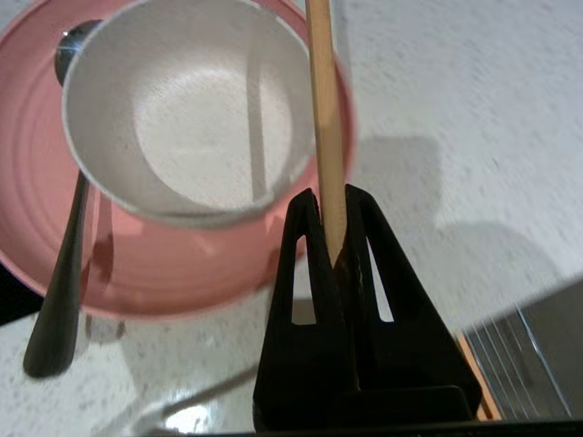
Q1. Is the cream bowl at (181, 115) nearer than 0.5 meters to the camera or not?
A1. yep

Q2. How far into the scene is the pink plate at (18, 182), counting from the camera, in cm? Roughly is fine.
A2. It's roughly 21 centimeters from the lens.

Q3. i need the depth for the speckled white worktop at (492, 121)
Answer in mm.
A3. Roughly 246 millimeters.

